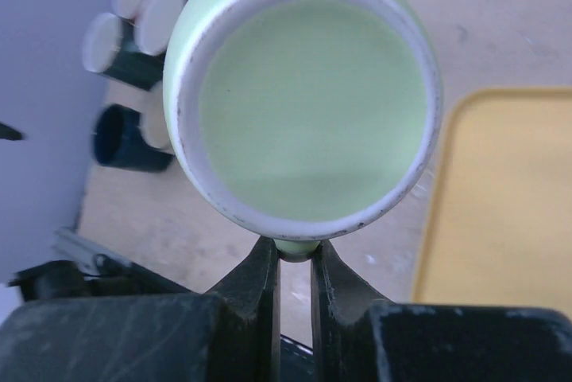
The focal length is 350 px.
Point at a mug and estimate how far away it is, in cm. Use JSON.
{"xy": [302, 79], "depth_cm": 7.4}
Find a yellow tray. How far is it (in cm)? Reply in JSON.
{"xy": [526, 246], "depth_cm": 27.1}
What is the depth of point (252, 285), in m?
0.09
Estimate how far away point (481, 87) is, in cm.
30.4
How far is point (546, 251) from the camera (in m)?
0.26
